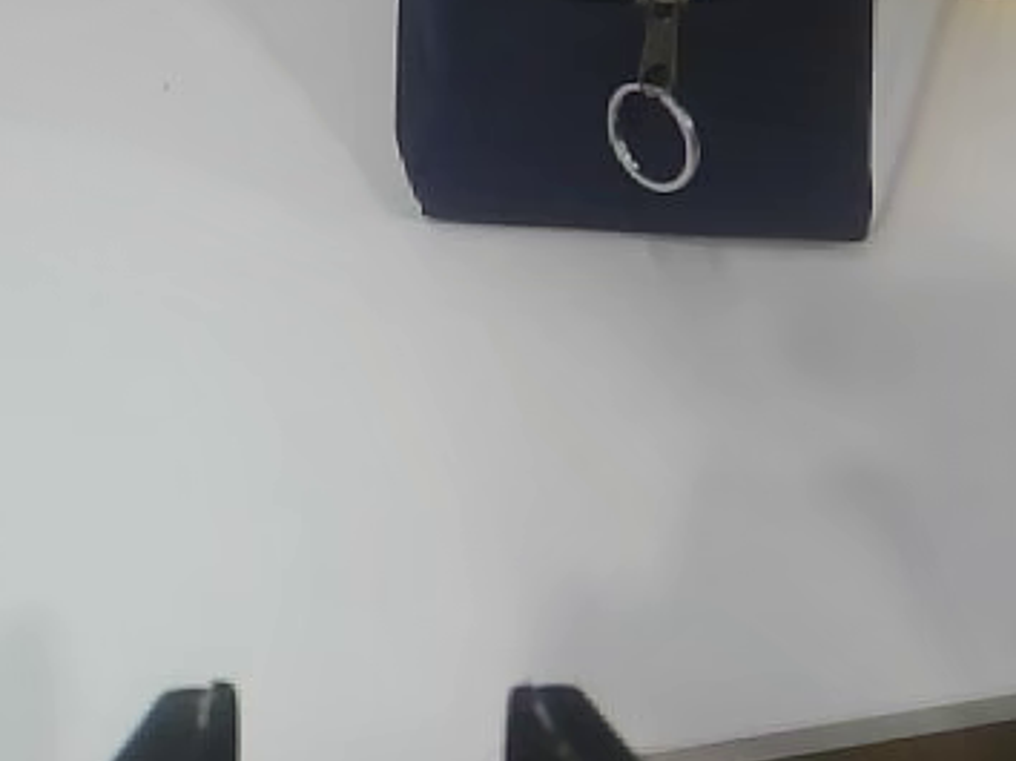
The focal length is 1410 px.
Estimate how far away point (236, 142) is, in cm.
45.9
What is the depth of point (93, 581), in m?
0.372
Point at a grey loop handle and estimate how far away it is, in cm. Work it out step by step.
Pixel: (627, 90)
Edge pixels: (654, 87), (654, 190)
Size in pixels = 190 - 87 = 103 px
True size: about 2.8 cm
Depth = focal length * true size / size in pixels = 1410 * 2.8 / 103 = 38.3 cm
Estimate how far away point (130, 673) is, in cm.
35.8
